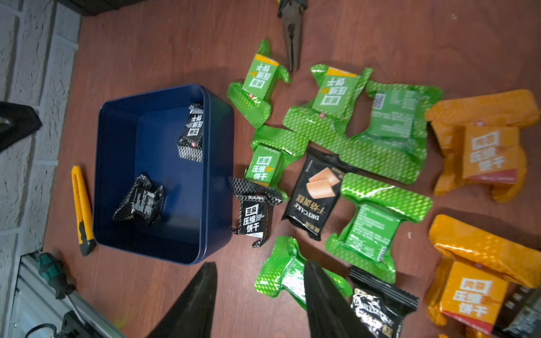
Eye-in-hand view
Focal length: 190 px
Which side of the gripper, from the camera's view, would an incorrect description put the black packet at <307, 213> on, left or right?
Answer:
left
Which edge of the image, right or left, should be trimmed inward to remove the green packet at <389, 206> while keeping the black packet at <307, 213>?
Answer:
right
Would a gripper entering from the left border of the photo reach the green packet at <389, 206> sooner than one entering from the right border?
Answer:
no
